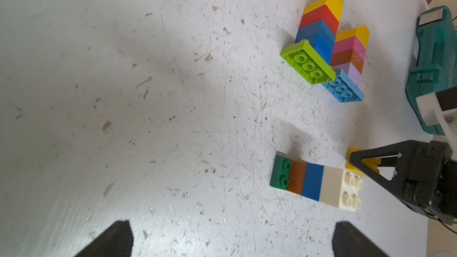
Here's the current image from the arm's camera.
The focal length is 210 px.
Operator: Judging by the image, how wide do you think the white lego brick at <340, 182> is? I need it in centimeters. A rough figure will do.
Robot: 4 centimeters
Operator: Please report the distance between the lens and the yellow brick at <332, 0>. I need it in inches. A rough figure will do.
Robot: 10 inches
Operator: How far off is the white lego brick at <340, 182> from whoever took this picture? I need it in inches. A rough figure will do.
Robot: 7 inches
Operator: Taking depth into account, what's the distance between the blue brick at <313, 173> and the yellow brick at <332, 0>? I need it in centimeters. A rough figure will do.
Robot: 19 centimeters
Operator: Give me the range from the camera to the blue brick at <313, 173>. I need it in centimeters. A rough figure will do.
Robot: 20 centimeters
